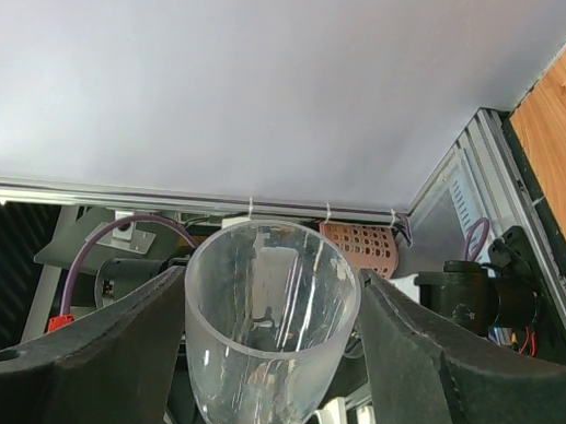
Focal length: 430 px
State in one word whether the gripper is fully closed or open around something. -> Open
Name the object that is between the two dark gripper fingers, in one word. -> Cup
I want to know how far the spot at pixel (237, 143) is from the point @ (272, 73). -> 153 mm
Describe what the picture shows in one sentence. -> A robot gripper with dark fingers holds a clear, ribbed cup over the edge of a plain pale grey surface with a metal frame, with cables and robot equipment visible beyond it.
